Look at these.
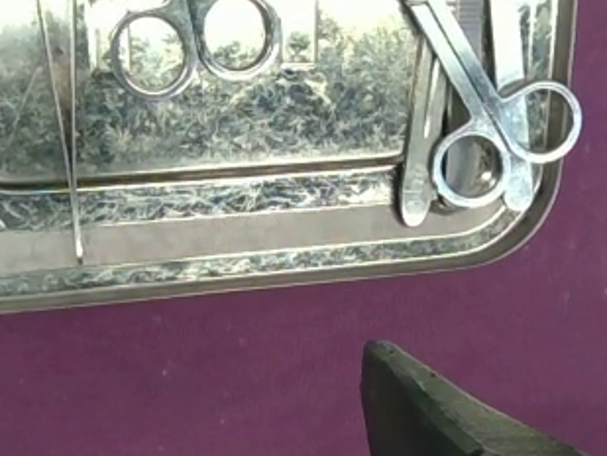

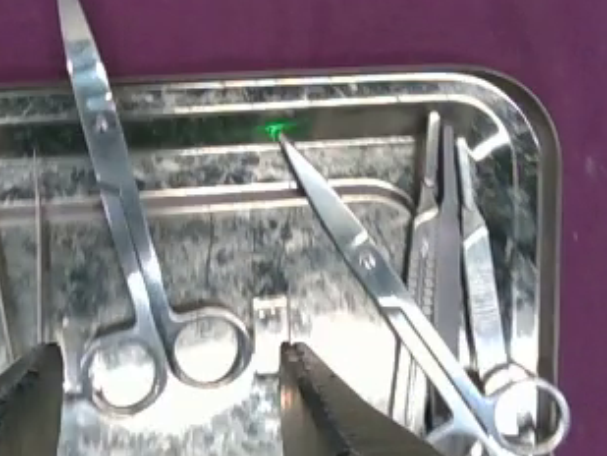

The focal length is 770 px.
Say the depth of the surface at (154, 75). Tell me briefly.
22.1 centimeters from the camera.
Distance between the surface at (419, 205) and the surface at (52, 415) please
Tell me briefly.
It's about 14.9 centimeters.
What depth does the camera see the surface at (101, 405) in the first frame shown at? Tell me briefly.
25.5 centimeters or so.
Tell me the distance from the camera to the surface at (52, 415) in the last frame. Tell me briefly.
Close to 13.0 centimeters.
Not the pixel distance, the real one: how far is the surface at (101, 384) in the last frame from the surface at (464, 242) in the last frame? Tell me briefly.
Around 12.3 centimeters, point to point.
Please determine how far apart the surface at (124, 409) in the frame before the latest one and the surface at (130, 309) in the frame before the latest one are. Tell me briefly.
About 3.7 centimeters.
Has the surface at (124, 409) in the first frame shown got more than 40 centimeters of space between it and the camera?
No
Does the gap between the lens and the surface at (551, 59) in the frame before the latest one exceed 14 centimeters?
Yes
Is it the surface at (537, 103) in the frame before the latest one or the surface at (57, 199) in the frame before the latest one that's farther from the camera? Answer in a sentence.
The surface at (537, 103) in the frame before the latest one is further.
